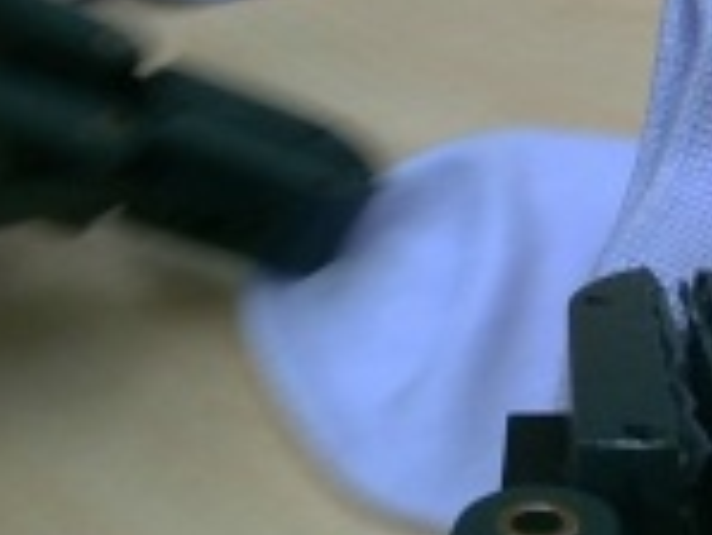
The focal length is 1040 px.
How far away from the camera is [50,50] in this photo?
0.588ft

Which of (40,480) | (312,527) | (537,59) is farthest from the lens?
(537,59)

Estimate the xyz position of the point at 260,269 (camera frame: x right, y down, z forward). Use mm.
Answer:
(-16, 1, 194)

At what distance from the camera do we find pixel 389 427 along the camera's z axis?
0.557ft

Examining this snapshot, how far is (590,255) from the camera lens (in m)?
0.180

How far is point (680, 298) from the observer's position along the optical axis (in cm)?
11.4

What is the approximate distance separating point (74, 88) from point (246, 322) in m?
0.049

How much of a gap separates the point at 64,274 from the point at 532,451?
15.0 cm

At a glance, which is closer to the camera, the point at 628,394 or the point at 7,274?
the point at 628,394

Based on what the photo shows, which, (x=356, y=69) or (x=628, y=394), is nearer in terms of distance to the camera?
(x=628, y=394)

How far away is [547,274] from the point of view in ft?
0.590

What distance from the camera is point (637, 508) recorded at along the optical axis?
74 mm

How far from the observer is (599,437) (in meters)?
0.076

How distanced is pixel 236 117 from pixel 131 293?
0.045m

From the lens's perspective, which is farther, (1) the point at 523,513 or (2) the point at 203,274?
(2) the point at 203,274

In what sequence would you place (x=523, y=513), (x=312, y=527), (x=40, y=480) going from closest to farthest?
1. (x=523, y=513)
2. (x=312, y=527)
3. (x=40, y=480)

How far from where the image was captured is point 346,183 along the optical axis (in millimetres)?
184

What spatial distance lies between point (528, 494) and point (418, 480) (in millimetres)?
92

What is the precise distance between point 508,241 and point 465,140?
0.106ft

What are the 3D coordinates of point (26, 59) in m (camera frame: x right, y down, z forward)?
(-0.050, -0.033, 0.179)

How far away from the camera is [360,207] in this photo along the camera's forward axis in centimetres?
19.1

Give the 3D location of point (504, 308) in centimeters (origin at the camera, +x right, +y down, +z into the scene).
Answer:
(2.6, 0.7, 17.7)

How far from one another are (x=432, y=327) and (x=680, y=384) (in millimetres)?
91
